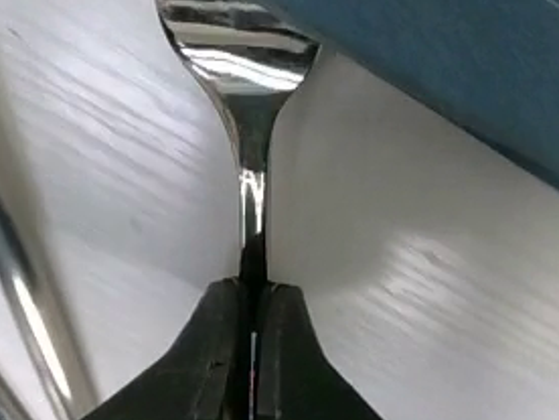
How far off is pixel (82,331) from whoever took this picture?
Approximately 15.7 centimetres.
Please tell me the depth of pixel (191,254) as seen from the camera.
It's roughly 14.7 centimetres from the lens.
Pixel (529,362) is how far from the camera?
I'd estimate 15.0 centimetres.
